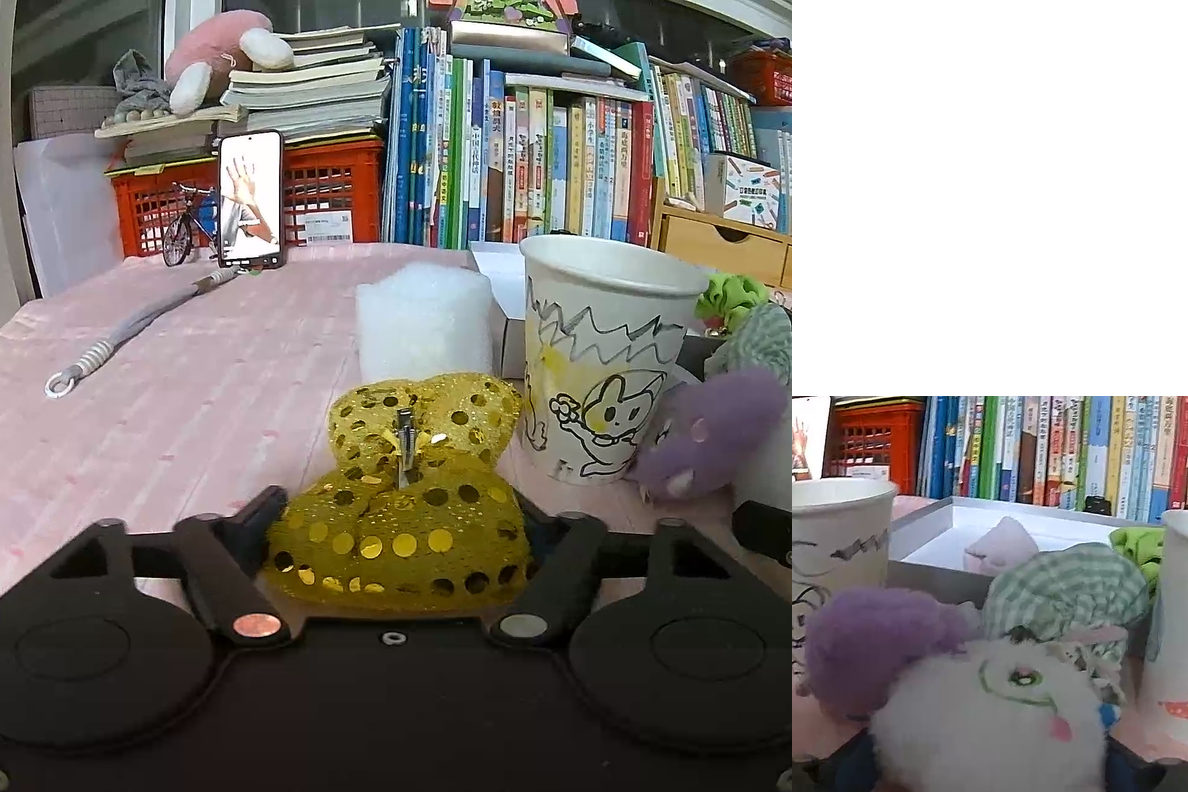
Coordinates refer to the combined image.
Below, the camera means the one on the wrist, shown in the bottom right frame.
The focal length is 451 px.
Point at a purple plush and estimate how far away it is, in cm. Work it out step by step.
Location: (876, 637)
Opposite edges: (841, 591), (903, 673)
Apparent size = √((903 − 841)² + (673 − 591)²) = 103 px
Real size ≈ 3.7 cm
Distance from the camera = focal length × real size ÷ apparent size = 451 × 3.7 ÷ 103 = 16.2 cm
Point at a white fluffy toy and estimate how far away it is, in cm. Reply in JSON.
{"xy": [996, 727], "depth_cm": 11.6}
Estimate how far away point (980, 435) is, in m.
0.564
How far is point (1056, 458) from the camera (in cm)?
56.7
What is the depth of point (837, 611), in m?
0.151
